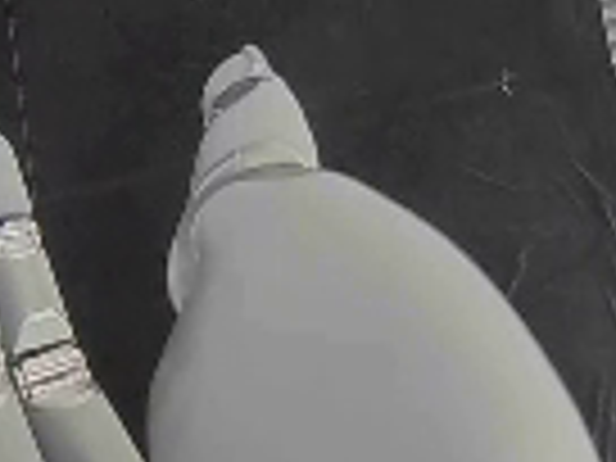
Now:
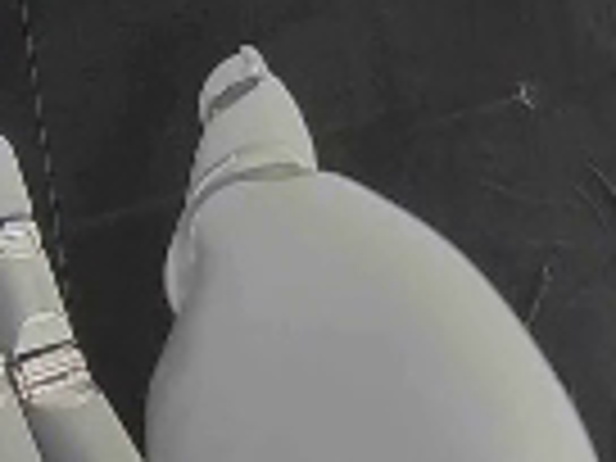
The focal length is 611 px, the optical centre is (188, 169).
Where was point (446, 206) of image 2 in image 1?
[423, 188]
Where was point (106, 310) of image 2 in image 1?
[93, 289]
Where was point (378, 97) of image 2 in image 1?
[357, 78]
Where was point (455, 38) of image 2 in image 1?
[435, 22]
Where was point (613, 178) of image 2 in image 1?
[592, 169]
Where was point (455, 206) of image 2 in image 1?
[432, 189]
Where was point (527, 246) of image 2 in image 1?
[504, 232]
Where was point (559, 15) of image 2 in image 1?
[541, 4]
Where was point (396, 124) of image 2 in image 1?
[374, 105]
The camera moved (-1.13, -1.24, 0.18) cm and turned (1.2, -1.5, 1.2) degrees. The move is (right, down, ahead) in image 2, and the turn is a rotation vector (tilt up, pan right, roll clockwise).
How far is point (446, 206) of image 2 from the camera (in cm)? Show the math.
Same point in image 1: (423, 188)
Lens distortion: too large to triangulate
Depth ≈ 100.4 cm
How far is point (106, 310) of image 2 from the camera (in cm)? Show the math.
Same point in image 1: (93, 289)
Lens distortion: too large to triangulate
Depth ≈ 89.3 cm
